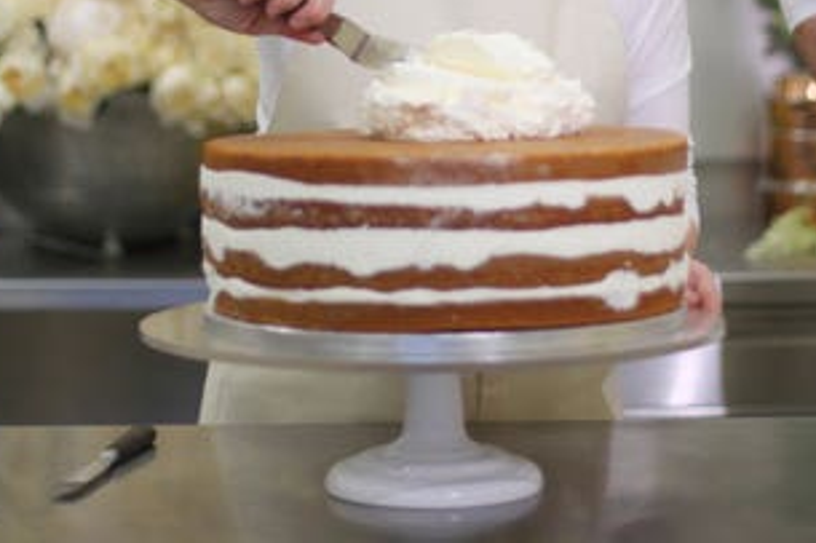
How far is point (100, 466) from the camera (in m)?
1.75
